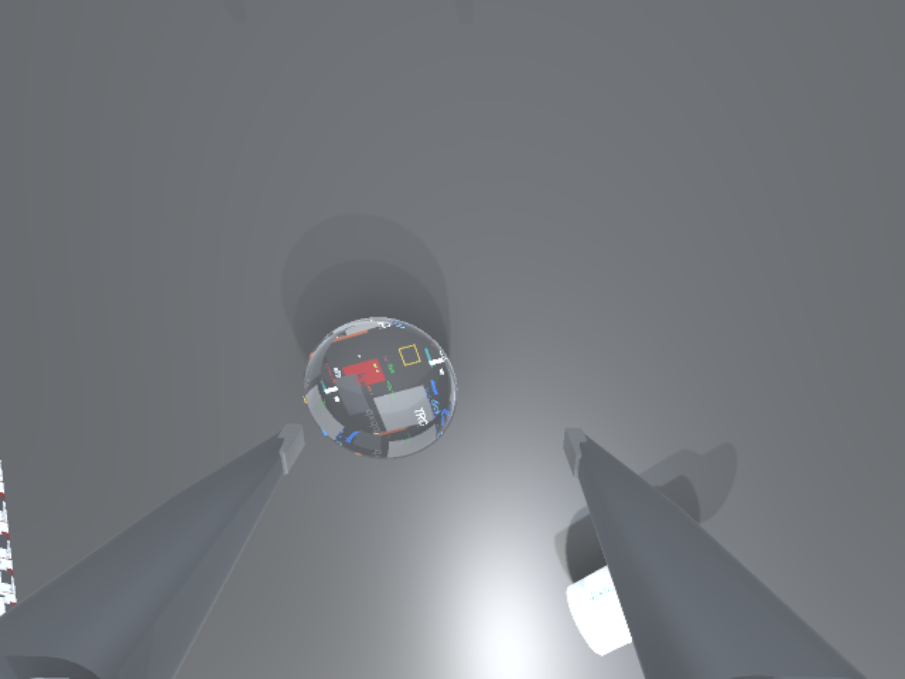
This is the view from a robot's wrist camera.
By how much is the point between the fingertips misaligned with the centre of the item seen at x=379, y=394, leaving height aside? Roughly 1.9 inches
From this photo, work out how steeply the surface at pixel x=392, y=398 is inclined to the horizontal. Roughly 0°
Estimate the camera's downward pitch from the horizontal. Roughly 69°
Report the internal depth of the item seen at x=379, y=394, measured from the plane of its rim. Roughly 0.6 inches
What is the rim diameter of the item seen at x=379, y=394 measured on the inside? Roughly 3.3 inches
